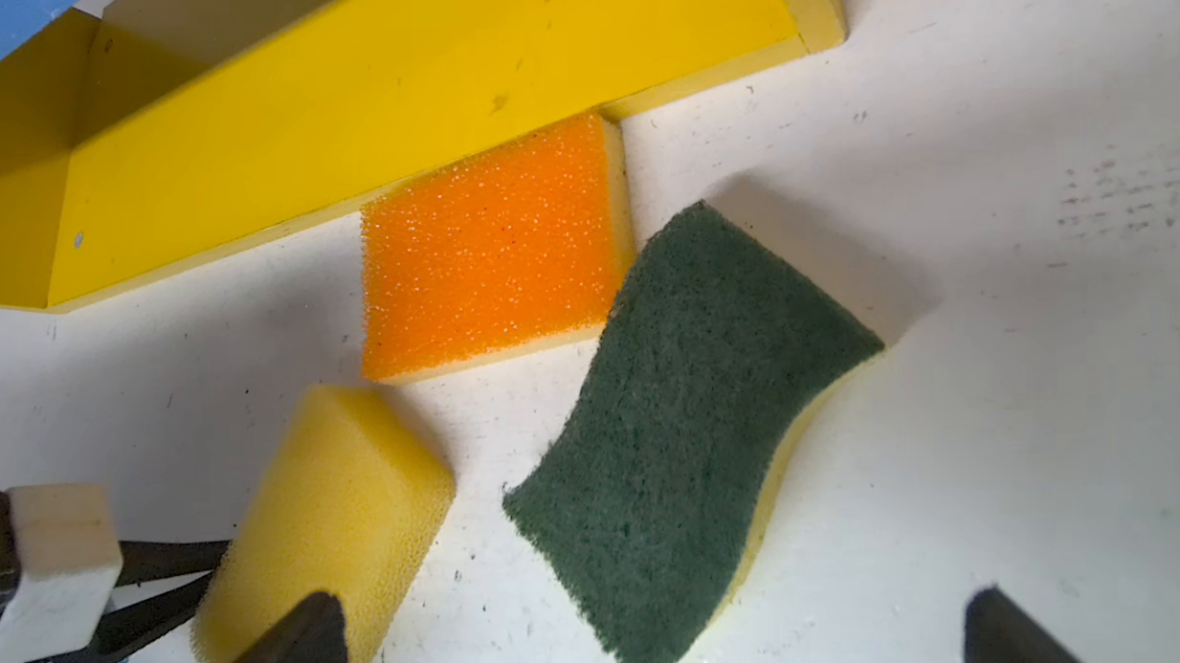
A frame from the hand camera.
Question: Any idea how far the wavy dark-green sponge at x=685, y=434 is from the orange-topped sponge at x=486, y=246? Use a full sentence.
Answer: The distance of the wavy dark-green sponge at x=685, y=434 from the orange-topped sponge at x=486, y=246 is about 10.1 cm.

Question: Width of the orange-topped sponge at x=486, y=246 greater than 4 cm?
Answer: Yes.

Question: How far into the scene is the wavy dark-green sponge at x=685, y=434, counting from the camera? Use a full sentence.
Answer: The wavy dark-green sponge at x=685, y=434 is at a depth of 17.8 cm.

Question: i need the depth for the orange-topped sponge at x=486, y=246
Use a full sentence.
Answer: The orange-topped sponge at x=486, y=246 lies at roughly 23.3 cm from the camera.

